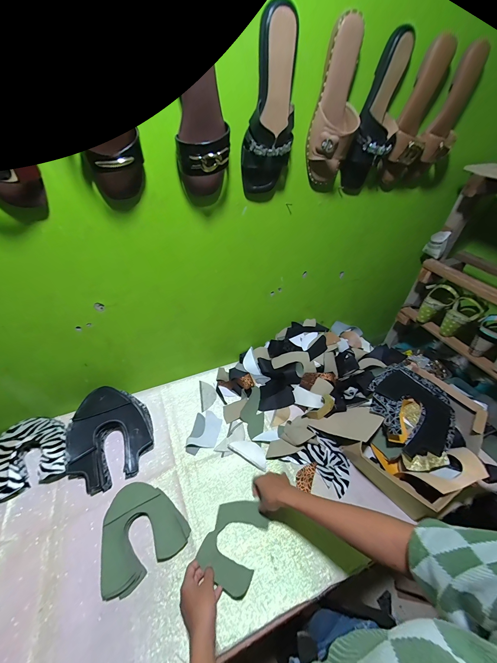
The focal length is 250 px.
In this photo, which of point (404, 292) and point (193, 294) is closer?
point (193, 294)

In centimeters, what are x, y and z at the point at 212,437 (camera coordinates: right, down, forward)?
(-10.0, 29.8, 69.5)

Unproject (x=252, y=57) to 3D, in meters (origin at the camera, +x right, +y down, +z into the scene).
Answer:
(0.007, -0.462, 0.418)

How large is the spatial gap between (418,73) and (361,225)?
343 millimetres

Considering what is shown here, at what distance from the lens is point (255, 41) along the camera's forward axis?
409mm

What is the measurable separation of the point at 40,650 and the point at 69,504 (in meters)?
0.220

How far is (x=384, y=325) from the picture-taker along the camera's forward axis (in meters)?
1.131

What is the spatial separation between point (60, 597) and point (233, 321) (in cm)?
70.0

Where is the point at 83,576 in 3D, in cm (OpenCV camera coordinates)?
(-32.7, 48.7, 49.3)

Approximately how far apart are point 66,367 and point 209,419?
0.407 m

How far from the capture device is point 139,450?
650mm

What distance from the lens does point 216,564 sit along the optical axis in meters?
0.497

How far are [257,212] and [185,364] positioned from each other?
51.2 centimetres

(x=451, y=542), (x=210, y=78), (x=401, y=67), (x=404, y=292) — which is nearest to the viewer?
(x=451, y=542)

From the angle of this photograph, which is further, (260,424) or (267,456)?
(260,424)

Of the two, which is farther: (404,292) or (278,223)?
(404,292)

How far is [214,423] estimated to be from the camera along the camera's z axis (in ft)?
2.400

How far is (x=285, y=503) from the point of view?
47.7cm

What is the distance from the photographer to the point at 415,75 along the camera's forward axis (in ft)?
1.719

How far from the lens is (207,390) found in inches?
31.93

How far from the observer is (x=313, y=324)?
2.935 ft

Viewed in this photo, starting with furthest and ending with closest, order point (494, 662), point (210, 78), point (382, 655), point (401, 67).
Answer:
point (401, 67) → point (210, 78) → point (382, 655) → point (494, 662)

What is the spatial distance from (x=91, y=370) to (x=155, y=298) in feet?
0.897
